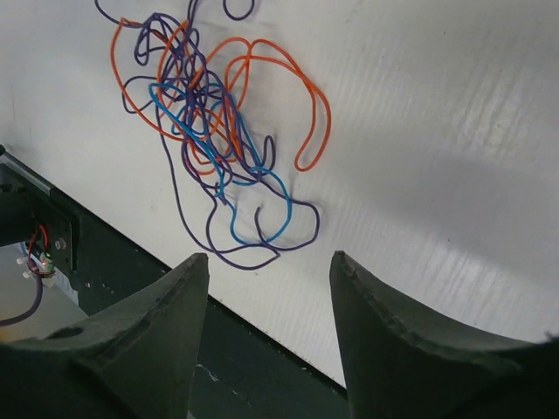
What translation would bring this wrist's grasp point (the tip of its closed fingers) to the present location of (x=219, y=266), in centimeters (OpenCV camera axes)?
(-4.1, 2.4, 13.5)

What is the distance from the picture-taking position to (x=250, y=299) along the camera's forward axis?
27.2 centimetres

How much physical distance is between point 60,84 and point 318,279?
1.047 feet

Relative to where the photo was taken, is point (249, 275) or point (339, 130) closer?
point (339, 130)

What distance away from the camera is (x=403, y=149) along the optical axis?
0.187 metres

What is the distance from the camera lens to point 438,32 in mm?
168

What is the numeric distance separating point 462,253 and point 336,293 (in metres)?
0.084

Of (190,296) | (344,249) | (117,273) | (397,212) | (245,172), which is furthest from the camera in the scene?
(117,273)

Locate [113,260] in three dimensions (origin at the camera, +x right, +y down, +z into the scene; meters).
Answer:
(-0.167, 0.051, 0.374)

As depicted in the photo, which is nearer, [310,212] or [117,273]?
[310,212]

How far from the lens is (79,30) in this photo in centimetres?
32.9

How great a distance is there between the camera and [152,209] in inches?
12.55

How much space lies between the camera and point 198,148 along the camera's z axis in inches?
10.37

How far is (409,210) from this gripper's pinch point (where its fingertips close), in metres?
0.083

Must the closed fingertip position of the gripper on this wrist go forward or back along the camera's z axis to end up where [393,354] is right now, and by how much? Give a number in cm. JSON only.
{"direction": "back", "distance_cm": 7.8}

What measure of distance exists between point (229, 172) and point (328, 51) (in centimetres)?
9.9

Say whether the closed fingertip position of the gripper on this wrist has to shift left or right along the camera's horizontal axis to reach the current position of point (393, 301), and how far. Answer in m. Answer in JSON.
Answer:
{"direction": "right", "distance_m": 0.032}

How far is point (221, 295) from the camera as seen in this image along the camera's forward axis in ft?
0.947

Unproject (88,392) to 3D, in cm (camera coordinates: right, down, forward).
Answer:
(-2.7, 2.6, 5.3)

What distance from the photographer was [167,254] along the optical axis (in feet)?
1.050

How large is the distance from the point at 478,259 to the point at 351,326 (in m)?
0.101

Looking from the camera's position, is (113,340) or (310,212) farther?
(310,212)

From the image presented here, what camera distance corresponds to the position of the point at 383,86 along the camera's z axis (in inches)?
7.38

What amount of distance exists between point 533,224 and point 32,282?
579mm

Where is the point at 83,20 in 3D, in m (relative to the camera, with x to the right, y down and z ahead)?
(-0.169, -0.163, 0.321)

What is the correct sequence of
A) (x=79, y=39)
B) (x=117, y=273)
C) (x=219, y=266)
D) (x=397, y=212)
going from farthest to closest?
(x=117, y=273) > (x=79, y=39) > (x=219, y=266) > (x=397, y=212)

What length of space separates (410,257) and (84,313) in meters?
0.400
